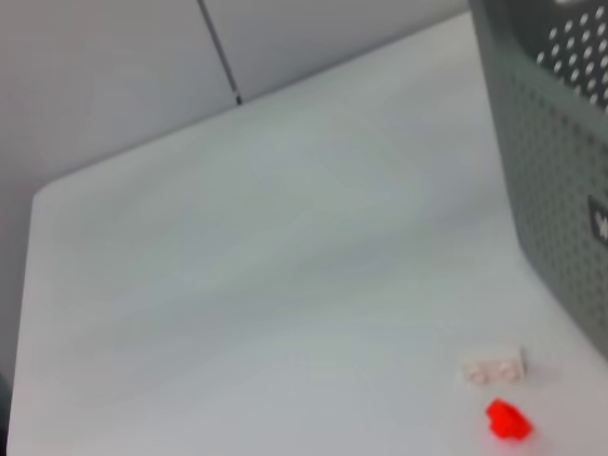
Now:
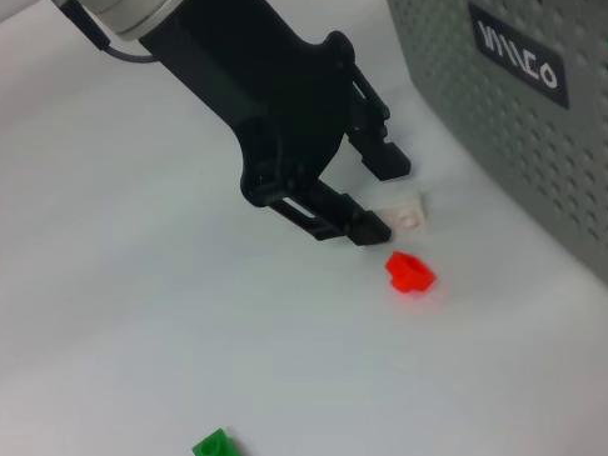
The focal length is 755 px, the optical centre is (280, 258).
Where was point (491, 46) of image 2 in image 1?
[605, 235]
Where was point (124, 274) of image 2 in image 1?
[238, 384]
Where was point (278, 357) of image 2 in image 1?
out of view
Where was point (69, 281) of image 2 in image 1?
[187, 384]
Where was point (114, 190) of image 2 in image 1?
[235, 307]
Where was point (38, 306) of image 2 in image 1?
[157, 403]
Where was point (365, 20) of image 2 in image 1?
[478, 186]
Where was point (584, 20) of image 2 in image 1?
out of view
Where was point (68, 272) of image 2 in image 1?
[187, 376]
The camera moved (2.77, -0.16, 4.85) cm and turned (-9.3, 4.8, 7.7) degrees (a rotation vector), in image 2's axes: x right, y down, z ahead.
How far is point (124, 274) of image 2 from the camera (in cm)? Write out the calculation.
Match in image 1: (238, 384)
Lens distortion: small
Corrected for the turn = (238, 384) rotated by (9.3, -4.8, -7.7) degrees = (184, 270)
Disparity in x = 184 - 124 = 60 px
Pixels from centre = 184 - 280 = -96 px
Depth = (focal length * move right - pixels from centre * move ahead) / disparity = (755 * 2.77 - (-96) * 4.85) / 60 = (2091.35 - (-465.6)) / 60 = 2556.95 / 60 = 42.6 cm
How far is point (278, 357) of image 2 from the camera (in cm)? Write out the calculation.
Match in image 1: out of view, so can't triangulate
Depth: about 35.3 cm
